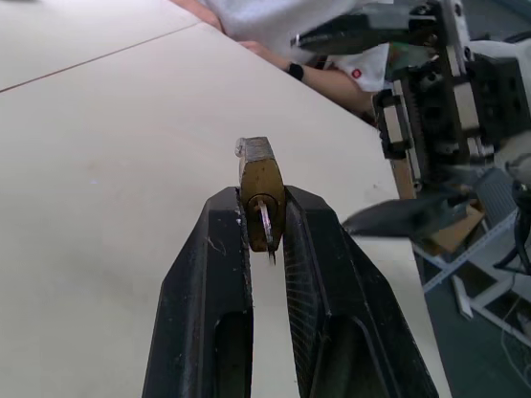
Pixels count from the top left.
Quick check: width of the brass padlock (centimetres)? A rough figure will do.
approximately 1 cm

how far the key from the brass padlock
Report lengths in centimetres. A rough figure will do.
approximately 1 cm

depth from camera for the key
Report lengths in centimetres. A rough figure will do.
approximately 9 cm

